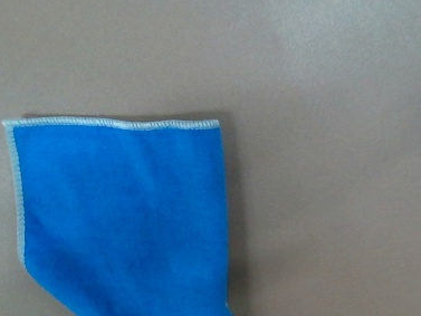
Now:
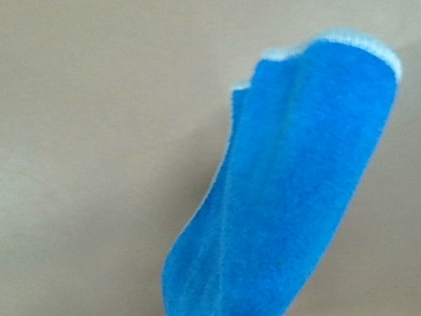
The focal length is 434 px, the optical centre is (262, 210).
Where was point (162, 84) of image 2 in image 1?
[210, 42]
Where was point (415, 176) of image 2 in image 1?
out of view
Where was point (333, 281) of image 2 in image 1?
[411, 247]
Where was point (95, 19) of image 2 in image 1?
out of view
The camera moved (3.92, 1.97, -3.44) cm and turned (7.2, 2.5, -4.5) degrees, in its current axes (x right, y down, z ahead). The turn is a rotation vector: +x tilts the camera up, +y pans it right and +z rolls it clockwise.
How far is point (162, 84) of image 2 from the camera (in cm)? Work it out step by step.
Same point in image 1: (210, 42)
Lens distortion: small
Corrected for the turn = (210, 42) rotated by (-7.2, -2.5, 4.5) degrees = (204, 97)
Disparity in x = 204 - 162 = 42 px
Pixels from centre = 204 - 262 = -58 px
Depth = (focal length * move right - pixels from centre * move ahead) / disparity = (434 * 3.92 - (-58) * (-3.44)) / 42 = (1701.28 - 199.52) / 42 = 1501.76 / 42 = 35.8 cm
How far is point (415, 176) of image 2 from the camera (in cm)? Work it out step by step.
Same point in image 1: out of view, so can't triangulate
Estimated depth ~ 36.9 cm
